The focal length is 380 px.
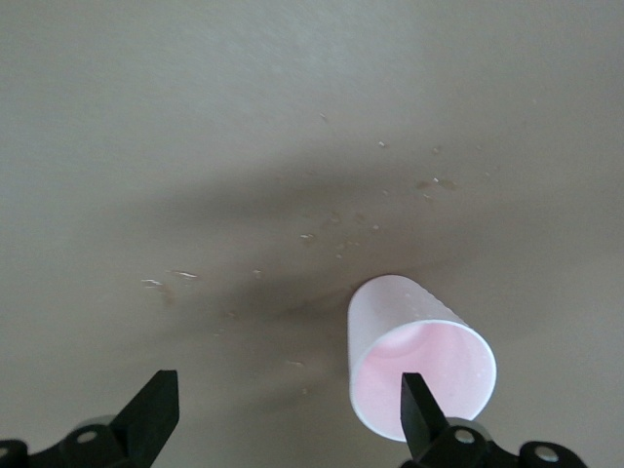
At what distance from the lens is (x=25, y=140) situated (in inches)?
8.70

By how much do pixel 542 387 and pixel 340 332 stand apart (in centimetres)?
17.6

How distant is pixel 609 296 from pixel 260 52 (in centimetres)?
30.3

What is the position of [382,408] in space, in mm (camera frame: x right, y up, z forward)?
(39, -98, 218)

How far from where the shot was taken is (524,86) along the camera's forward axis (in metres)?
0.23

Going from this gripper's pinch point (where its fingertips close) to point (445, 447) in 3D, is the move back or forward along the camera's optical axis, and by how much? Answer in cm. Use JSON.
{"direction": "back", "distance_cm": 6.4}

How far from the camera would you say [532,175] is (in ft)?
0.82

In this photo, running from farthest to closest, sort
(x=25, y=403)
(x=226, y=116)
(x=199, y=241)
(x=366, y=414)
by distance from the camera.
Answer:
(x=25, y=403) > (x=199, y=241) > (x=226, y=116) > (x=366, y=414)

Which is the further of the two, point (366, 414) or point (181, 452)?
point (181, 452)

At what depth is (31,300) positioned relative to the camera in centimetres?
24.9

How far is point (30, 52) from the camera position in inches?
8.19

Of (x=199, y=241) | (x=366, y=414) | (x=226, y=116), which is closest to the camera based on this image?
(x=366, y=414)

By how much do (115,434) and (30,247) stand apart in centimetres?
18.6

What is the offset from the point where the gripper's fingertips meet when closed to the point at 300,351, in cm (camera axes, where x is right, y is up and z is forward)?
(0.0, -2.0, 11.1)

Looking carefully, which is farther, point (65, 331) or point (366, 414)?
point (65, 331)

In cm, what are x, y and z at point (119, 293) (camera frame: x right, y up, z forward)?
(-13.2, -3.7, 25.3)

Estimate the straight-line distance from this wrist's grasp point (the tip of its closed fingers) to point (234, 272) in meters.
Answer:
0.11

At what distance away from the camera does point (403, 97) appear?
230mm

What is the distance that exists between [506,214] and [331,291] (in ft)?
0.43

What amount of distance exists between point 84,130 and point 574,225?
327 millimetres

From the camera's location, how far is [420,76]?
22.7 centimetres

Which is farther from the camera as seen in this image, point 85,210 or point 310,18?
point 85,210

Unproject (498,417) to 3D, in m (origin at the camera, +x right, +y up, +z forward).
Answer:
(0.151, -0.148, 0.308)

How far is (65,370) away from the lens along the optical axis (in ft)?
0.87

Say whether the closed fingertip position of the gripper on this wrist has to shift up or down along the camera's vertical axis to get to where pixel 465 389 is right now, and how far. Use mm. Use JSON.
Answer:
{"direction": "down", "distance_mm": 24}

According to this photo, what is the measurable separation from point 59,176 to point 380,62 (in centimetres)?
20.6

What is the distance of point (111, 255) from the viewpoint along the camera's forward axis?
245mm
